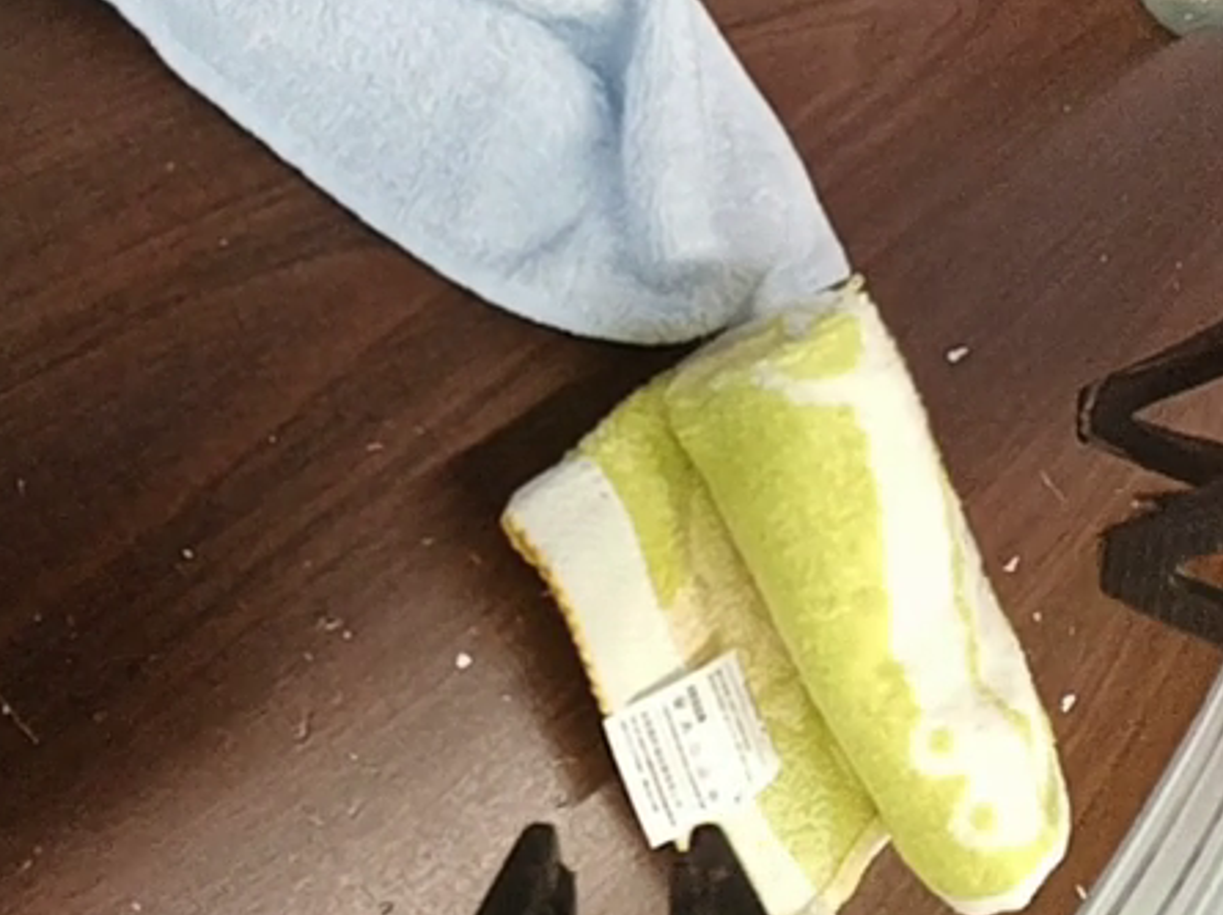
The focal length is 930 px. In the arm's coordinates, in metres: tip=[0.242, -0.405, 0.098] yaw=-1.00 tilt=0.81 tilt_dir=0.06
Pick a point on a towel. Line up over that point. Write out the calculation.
Towel: pixel (759, 509)
Going straight down, the gripper lands at: (419, 757)
Offset right in the image ≈ 0.050 m
Offset up in the image ≈ 0.048 m
Image right, in the arm's axes = (cos(yaw), sin(yaw)) = (cos(-1.00), sin(-1.00)) = (0.540, -0.841)
Image up, in the arm's axes = (-sin(yaw), cos(yaw)) = (0.841, 0.540)
Move = offset right * image right + offset up * image up = 0.050 * (0.540, -0.841) + 0.048 * (0.841, 0.540) = (0.067, -0.016) m
Goal = tip + move = (0.242, -0.405) + (0.067, -0.016) = (0.309, -0.421) m
Length of the move = sqrt(0.067^2 + (-0.016)^2) = 0.069 m
Lined up before moving (within 0.02 m)? 0.069 >= 0.02, so no
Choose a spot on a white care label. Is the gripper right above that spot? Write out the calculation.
White care label: pixel (691, 743)
Going straight down, the gripper lands at: (419, 757)
Offset right in the image ≈ 0.051 m
Offset up in the image ≈ 0.003 m
Image right, in the arm's axes = (cos(yaw), sin(yaw)) = (cos(-1.00), sin(-1.00)) = (0.540, -0.841)
Image up, in the arm's axes = (-sin(yaw), cos(yaw)) = (0.841, 0.540)
Move = offset right * image right + offset up * image up = 0.051 * (0.540, -0.841) + 0.003 * (0.841, 0.540) = (0.030, -0.041) m
Goal = tip + move = (0.242, -0.405) + (0.030, -0.041) = (0.272, -0.446) m
Length of the move = sqrt(0.030^2 + (-0.041)^2) = 0.051 m
Lined up (within 0.02 m)? 0.051 >= 0.02, so no
